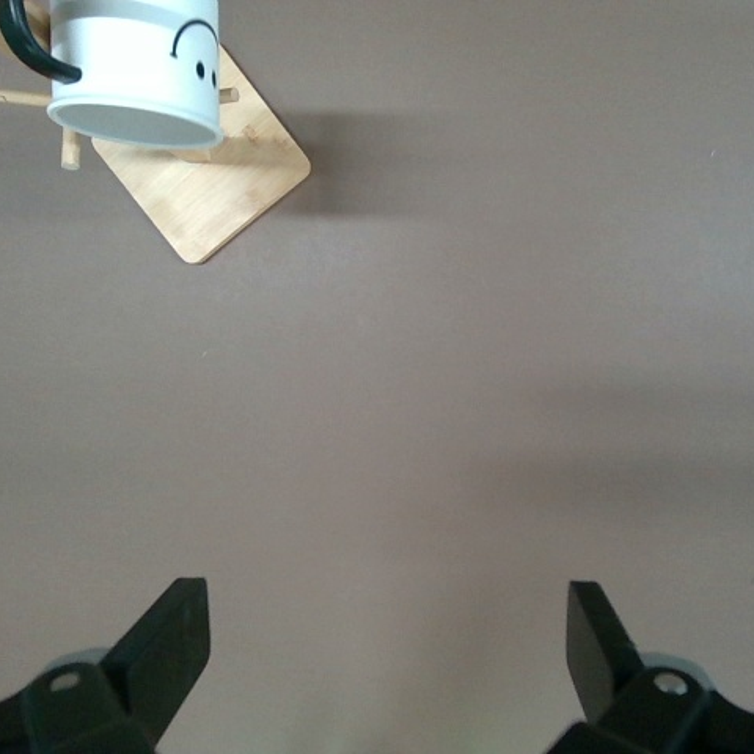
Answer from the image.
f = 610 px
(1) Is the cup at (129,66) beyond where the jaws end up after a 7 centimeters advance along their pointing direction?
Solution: yes
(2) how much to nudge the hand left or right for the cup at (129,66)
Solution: left 5.7 inches
